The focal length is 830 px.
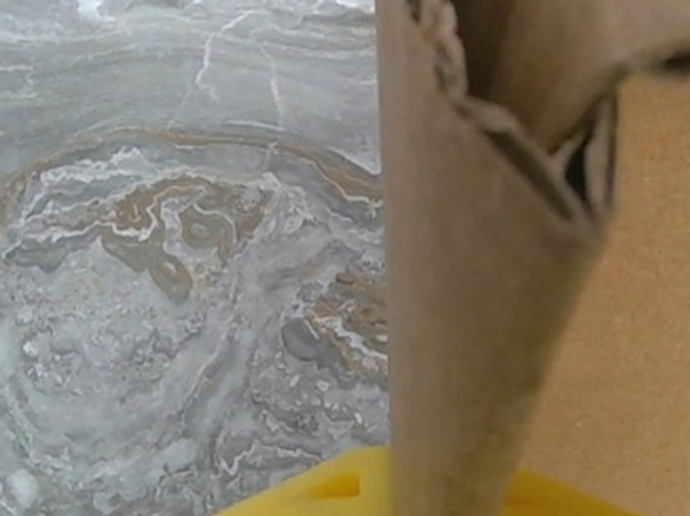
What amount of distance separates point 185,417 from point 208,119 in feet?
0.382

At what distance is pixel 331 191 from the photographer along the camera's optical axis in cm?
28.9

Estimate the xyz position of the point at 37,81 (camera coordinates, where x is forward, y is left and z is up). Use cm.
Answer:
(31.8, 11.6, 6.7)

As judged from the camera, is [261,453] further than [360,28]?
No

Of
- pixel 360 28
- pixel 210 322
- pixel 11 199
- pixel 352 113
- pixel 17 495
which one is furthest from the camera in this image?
pixel 360 28

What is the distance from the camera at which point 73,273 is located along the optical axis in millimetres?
269

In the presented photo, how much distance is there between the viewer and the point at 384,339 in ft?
0.837

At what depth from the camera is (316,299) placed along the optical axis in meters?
0.264

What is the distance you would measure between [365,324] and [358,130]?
81mm

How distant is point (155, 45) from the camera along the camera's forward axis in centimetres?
33.1

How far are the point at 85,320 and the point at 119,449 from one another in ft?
0.144

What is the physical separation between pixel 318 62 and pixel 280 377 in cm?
13.6

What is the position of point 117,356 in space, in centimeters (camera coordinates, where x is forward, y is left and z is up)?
(25.3, 6.6, -2.8)

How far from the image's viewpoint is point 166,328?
0.258 metres

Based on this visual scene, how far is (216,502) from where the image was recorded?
0.752ft

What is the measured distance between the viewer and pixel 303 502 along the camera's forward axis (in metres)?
0.080

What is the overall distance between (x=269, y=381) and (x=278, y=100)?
0.379ft

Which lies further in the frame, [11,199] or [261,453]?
[11,199]

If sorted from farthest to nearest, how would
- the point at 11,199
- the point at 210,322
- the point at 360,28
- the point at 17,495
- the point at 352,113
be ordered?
the point at 360,28
the point at 352,113
the point at 11,199
the point at 210,322
the point at 17,495

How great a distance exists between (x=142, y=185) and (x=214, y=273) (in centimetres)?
4.6

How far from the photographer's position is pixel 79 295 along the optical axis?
0.265 m

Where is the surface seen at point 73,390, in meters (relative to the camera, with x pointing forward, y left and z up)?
(0.247, 0.077, -0.037)
